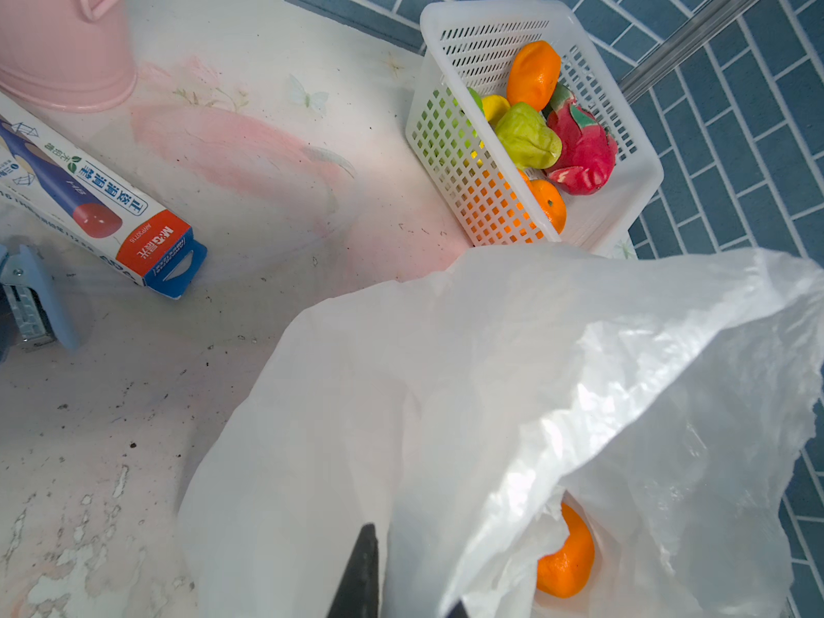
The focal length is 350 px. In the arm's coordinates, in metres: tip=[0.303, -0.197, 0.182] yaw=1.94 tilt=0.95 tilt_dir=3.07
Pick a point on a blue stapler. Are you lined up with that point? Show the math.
Blue stapler: pixel (3, 304)
Spot straight below the gripper: (263, 493)
Offset right in the picture ≈ -0.152 m
Offset up in the picture ≈ 0.097 m
Picture right, in the arm's axes = (cos(yaw), sin(yaw)) = (cos(1.94), sin(1.94)) = (-0.361, 0.933)
Picture up, in the arm's axes = (-sin(yaw), cos(yaw)) = (-0.933, -0.361)
Move = offset right × picture right + offset up × picture up = -0.152 × (-0.361, 0.933) + 0.097 × (-0.933, -0.361) = (-0.036, -0.177) m
Goal = tip + move = (0.303, -0.197) + (-0.036, -0.177) = (0.267, -0.374) m
Distance to move = √((-0.036)² + (-0.177)²) = 0.181 m
Lined up (within 0.02 m)? 0.181 ≥ 0.02, so no
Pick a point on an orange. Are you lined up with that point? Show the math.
Orange: pixel (566, 562)
Spot straight below the gripper: (263, 493)
Offset right in the picture ≈ 0.219 m
Offset up in the picture ≈ -0.050 m
Picture right, in the arm's axes = (cos(yaw), sin(yaw)) = (cos(1.94), sin(1.94)) = (-0.361, 0.933)
Picture up, in the arm's axes = (-sin(yaw), cos(yaw)) = (-0.933, -0.361)
Move = offset right × picture right + offset up × picture up = 0.219 × (-0.361, 0.933) + (-0.050) × (-0.933, -0.361) = (-0.032, 0.222) m
Goal = tip + move = (0.303, -0.197) + (-0.032, 0.222) = (0.271, 0.025) m
Distance to move = √((-0.032)² + 0.222²) = 0.224 m
Lined up (within 0.02 m)? 0.224 ≥ 0.02, so no
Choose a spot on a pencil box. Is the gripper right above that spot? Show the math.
Pencil box: pixel (49, 175)
Spot straight below the gripper: (263, 493)
Offset right in the picture ≈ -0.151 m
Offset up in the picture ≈ 0.174 m
Picture right, in the arm's axes = (cos(yaw), sin(yaw)) = (cos(1.94), sin(1.94)) = (-0.361, 0.933)
Picture up, in the arm's axes = (-sin(yaw), cos(yaw)) = (-0.933, -0.361)
Move = offset right × picture right + offset up × picture up = -0.151 × (-0.361, 0.933) + 0.174 × (-0.933, -0.361) = (-0.108, -0.204) m
Goal = tip + move = (0.303, -0.197) + (-0.108, -0.204) = (0.195, -0.401) m
Distance to move = √((-0.108)² + (-0.204)²) = 0.231 m
Lined up (within 0.02 m)? 0.231 ≥ 0.02, so no
